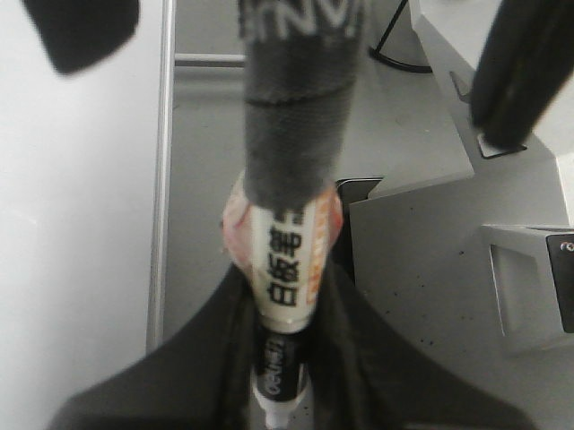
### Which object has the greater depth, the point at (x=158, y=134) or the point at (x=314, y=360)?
the point at (x=158, y=134)

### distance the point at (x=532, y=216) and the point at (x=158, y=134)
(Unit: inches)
16.3 inches

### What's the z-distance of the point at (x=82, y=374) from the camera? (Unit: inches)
12.8 inches

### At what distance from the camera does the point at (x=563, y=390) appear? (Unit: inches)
17.2 inches

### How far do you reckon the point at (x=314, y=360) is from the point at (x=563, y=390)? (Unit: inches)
17.7 inches

